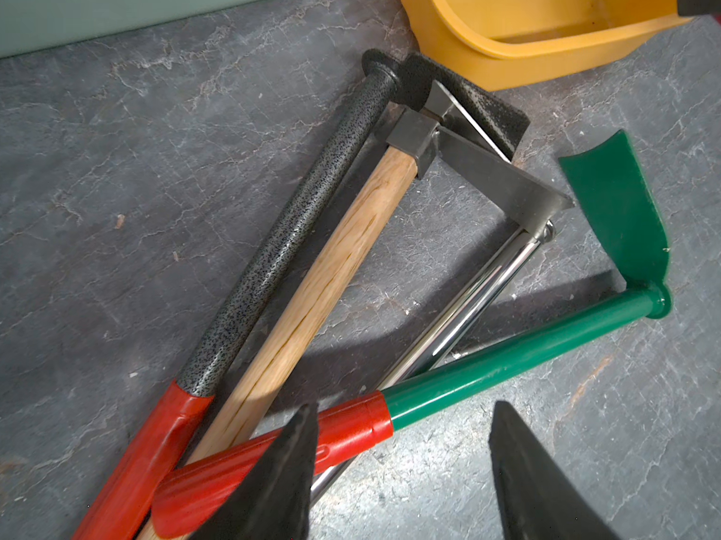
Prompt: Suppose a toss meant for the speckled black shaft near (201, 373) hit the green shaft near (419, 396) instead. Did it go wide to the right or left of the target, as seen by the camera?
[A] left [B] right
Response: B

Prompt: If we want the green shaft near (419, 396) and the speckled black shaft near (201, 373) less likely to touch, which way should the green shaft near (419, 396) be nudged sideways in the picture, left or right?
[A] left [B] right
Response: B

